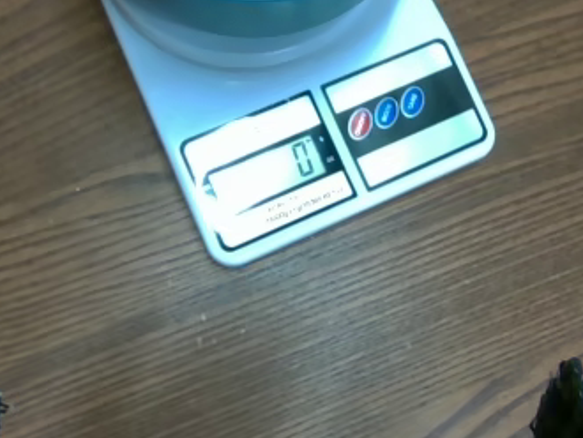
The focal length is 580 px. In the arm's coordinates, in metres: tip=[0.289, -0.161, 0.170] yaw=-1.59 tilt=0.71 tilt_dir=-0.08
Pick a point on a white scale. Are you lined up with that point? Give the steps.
White scale: pixel (318, 119)
Going straight down, the gripper lands at: (250, 365)
Offset right in the picture ~ 0.029 m
Offset up in the picture ~ 0.114 m
Picture right, in the arm's axes = (cos(yaw), sin(yaw)) = (cos(-1.59), sin(-1.59)) = (-0.019, -1.000)
Picture up, in the arm's axes = (-sin(yaw), cos(yaw)) = (1.000, -0.019)
Move = offset right * picture right + offset up * picture up = 0.029 * (-0.019, -1.000) + 0.114 * (1.000, -0.019) = (0.113, -0.031) m
Goal = tip + move = (0.289, -0.161) + (0.113, -0.031) = (0.402, -0.192) m
Distance to move = sqrt(0.113**2 + (-0.031)**2) = 0.117 m
Lined up (within 0.02 m)? 0.117 >= 0.02, so no
